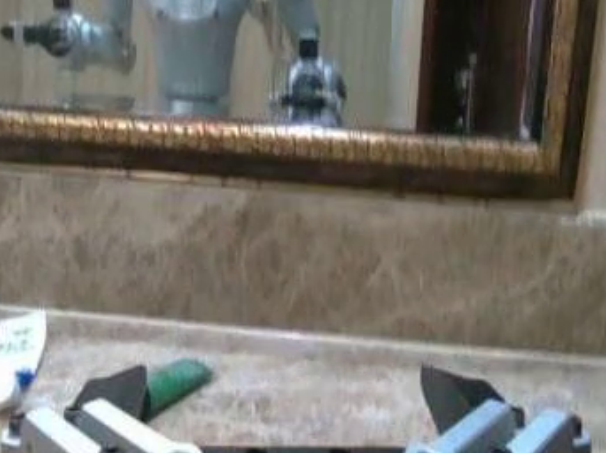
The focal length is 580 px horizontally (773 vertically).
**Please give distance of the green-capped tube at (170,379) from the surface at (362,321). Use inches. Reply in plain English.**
Close to 8.9 inches.

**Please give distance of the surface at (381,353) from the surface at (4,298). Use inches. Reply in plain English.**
Close to 17.1 inches.

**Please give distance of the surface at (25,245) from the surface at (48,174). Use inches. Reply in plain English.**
Close to 2.7 inches.

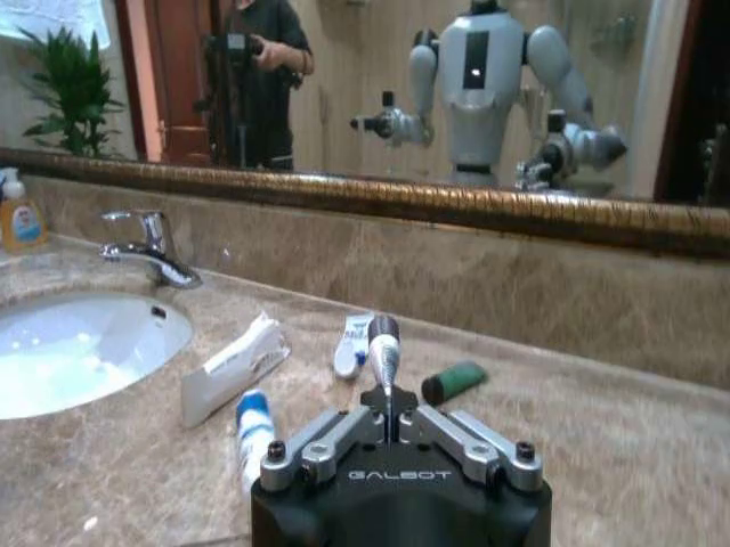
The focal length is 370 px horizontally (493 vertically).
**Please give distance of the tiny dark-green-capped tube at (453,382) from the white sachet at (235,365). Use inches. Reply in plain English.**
Close to 10.8 inches.

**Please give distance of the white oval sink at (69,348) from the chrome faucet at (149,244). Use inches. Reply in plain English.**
Close to 8.3 inches.

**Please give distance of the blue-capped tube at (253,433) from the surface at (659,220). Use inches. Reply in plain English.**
Close to 20.1 inches.

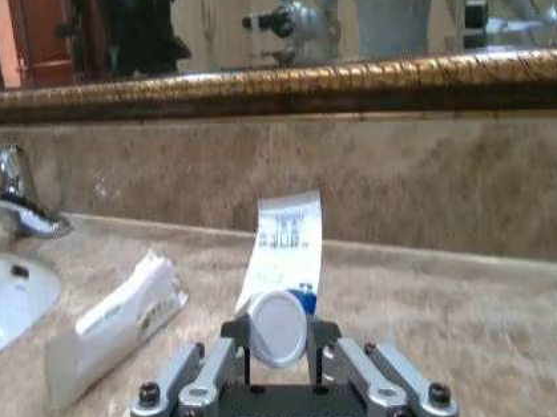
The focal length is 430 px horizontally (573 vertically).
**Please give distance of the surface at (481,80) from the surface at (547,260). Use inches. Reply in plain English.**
Close to 6.5 inches.

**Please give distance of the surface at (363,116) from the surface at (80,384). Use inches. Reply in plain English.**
Close to 15.0 inches.

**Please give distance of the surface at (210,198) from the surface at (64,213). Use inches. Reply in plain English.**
Close to 12.5 inches.

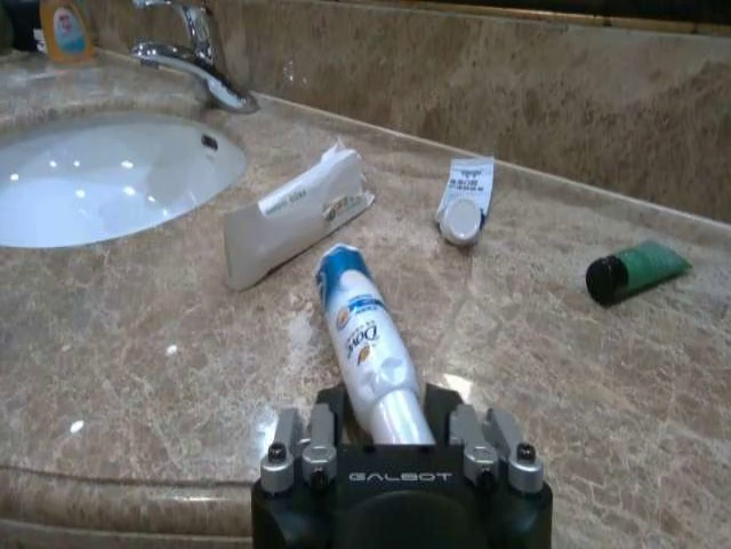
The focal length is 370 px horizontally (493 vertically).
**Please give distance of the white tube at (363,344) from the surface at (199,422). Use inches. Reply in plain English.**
Close to 4.0 inches.

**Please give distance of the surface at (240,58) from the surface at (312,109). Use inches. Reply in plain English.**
Close to 7.0 inches.

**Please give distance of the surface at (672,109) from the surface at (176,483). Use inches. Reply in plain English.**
Close to 18.7 inches.

